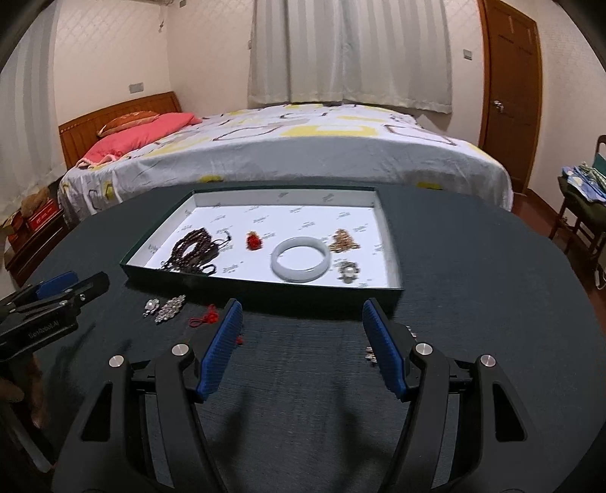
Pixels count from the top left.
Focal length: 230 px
depth to the spot at pixel [298, 82] (centimeters): 151
the spot at pixel [319, 73] vs the spot at pixel [310, 149] nearer: spot at pixel [310, 149]
relative depth the spot at pixel [453, 141] wrt the spot at pixel [208, 282] (centimeters): 36
